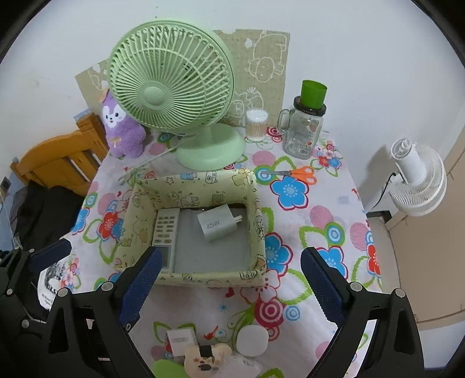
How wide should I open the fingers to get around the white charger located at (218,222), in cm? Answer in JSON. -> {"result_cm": 5.5}
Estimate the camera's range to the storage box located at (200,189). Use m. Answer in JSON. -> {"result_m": 0.284}
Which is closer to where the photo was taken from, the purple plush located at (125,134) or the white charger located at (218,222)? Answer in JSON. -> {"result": "white charger"}
